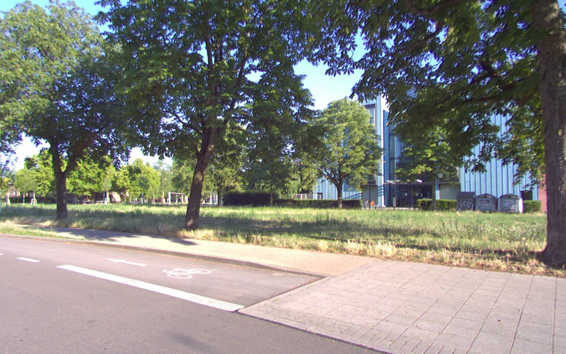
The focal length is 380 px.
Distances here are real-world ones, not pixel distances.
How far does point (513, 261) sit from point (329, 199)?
45687 millimetres

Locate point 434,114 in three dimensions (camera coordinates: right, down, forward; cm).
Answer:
(446, -179, 1161)

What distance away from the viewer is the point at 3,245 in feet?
36.5

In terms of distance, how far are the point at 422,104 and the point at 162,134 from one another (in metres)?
8.51

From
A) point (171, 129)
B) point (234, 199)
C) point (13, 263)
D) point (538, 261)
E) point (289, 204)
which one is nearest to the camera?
point (538, 261)

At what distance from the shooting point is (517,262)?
7.02 metres

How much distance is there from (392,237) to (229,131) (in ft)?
23.6

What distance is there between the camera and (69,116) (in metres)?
15.4

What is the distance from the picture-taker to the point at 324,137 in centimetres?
1268

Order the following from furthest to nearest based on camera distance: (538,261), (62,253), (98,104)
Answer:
(98,104) > (62,253) > (538,261)

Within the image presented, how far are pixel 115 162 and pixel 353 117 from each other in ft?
71.5

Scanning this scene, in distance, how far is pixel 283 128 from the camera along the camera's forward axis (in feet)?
38.4

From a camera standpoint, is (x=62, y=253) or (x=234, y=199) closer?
(x=62, y=253)

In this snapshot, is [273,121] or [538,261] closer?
[538,261]

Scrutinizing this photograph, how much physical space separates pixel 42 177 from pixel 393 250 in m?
81.5

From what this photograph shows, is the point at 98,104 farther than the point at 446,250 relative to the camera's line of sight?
Yes

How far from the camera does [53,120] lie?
49.8 feet

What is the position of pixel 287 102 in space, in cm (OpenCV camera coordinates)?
(12, -208, 1089)

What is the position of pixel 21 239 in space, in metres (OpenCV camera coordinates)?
(-9.31, 2.16, 12.77)

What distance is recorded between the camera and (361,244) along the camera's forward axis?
31.4 ft

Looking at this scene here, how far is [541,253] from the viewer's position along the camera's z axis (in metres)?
7.22

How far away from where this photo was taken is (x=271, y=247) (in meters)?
9.52

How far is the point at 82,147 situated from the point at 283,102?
40.8 ft
